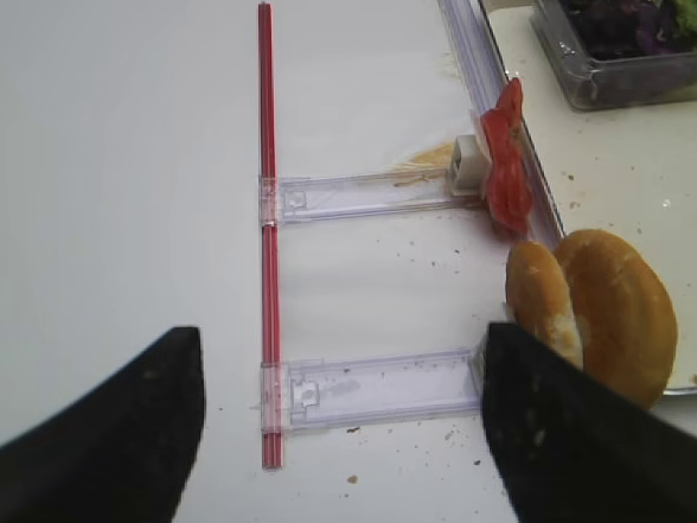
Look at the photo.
Operator: Tell me whether the spot at (87, 423) is closer to the camera than the spot at (260, 511). Reply YES or NO.
Robot: YES
Operator: What distance separates the spot at (260, 511) from the spot at (561, 148)?
Robot: 31.1 centimetres
Operator: dist the spot at (167, 374) to the spot at (381, 381)?
Robot: 25.0 centimetres
Operator: Range to the spot at (561, 148)?
Robot: 42.1 centimetres
Operator: Calculate the distance from the spot at (87, 423) to the spot at (135, 287).
Robot: 31.0 centimetres
Operator: depth of the spot at (167, 374)
Robot: 9.9 centimetres
